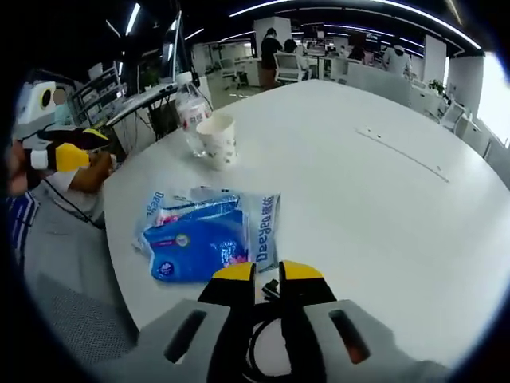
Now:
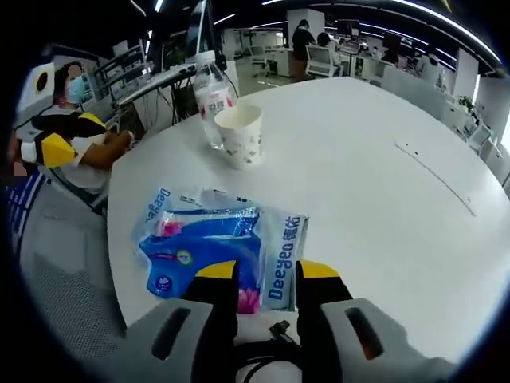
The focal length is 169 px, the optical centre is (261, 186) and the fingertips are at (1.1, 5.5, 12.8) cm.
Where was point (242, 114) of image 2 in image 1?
[219, 121]
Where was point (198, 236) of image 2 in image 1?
[193, 219]
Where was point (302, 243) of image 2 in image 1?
[277, 214]
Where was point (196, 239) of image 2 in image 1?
[191, 222]
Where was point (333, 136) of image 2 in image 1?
[300, 133]
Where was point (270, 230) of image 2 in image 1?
[250, 209]
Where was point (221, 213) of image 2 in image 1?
[208, 202]
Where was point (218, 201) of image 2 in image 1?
[206, 194]
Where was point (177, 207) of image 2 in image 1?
[171, 205]
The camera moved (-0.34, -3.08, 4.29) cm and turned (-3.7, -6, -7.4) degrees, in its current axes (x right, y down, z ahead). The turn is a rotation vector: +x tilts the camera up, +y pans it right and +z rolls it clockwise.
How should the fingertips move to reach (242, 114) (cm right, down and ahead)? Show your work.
Match in image 1: (219, 121)
Lens distortion: small
Without the rotation = (219, 121) rotated by (3.7, 6, 7.4) degrees = (246, 106)
Disparity in y = 106 - 114 = -8 px, too small to triangulate
Estimated depth ≈ 23.4 cm
Right of the camera ≈ -2.9 cm
Down from the camera ≈ -10.7 cm
From the fingertips = (right, down, depth) - fingertips = (-2.9, -10.7, 23.4) - (1.1, 5.5, 12.8) = (-4.0, -16.2, 10.6) cm
Between the fingers? no
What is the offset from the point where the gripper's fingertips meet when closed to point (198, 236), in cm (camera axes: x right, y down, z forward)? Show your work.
Match in image 1: (193, 219)
Lens distortion: small
Without the rotation = (193, 219) rotated by (3.7, 6, 7.4) degrees = (210, 199)
Disparity in y = 199 - 236 = -37 px
Pixels from centre = 199 - 186 = 13 px
Depth = (focal length · move down - pixels from centre · move ahead) / disparity = (169 · (-3.08) - 13 · 4.29) / (-37) = (-520.52 - 55.77) / (-37) = -576.29 / (-37) = 15.6 cm
Right of the camera ≈ -6.3 cm
Down from the camera ≈ 5.0 cm
From the fingertips = (right, down, depth) - fingertips = (-6.3, 5.0, 15.6) - (1.1, 5.5, 12.8) = (-7.4, -0.5, 2.8) cm
Between the fingers? no
